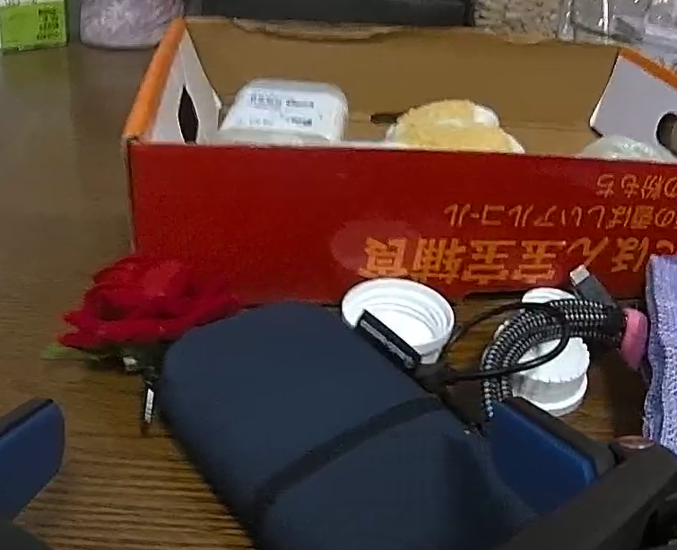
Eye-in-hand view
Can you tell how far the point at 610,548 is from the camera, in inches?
approximately 3.0 inches
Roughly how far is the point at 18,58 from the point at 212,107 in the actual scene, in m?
approximately 0.312 meters
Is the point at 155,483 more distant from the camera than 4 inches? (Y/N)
Y
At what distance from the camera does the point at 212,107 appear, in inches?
approximately 16.8 inches
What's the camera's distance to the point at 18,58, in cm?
approximately 59.6 centimeters
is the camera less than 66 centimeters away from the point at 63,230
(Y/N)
Y
